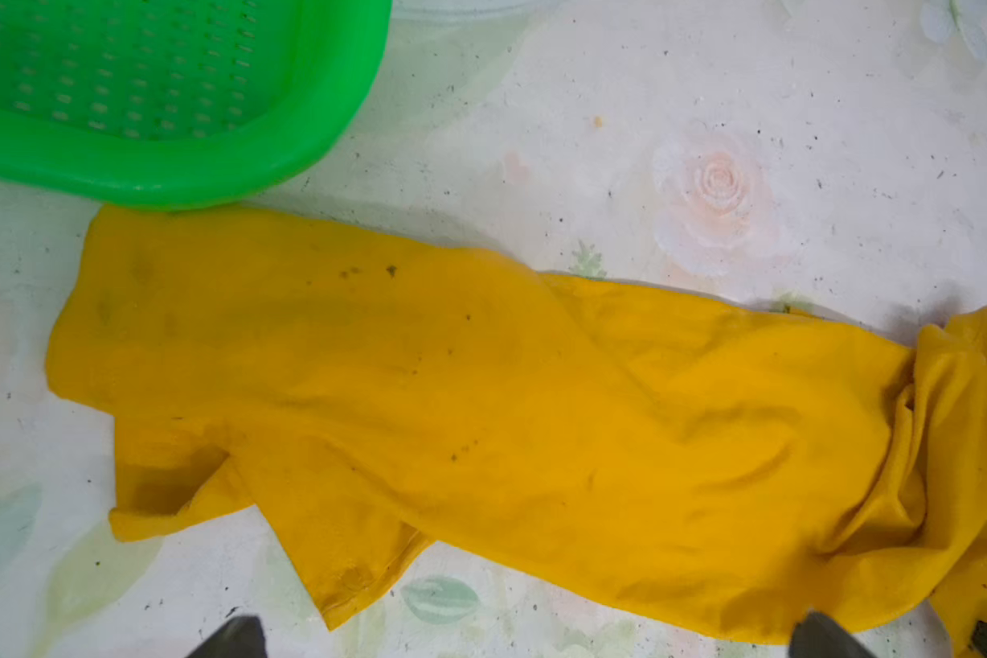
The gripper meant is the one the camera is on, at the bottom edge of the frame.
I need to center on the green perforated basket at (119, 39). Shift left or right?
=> left
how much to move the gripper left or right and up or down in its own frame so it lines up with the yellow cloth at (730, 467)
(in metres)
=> 0.117 metres right, then 0.112 metres down
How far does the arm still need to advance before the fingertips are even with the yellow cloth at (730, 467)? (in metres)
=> 0.184 metres
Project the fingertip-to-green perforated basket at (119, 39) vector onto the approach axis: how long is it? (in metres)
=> 0.191 metres
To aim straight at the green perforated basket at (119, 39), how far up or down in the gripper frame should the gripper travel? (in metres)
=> 0.092 metres up
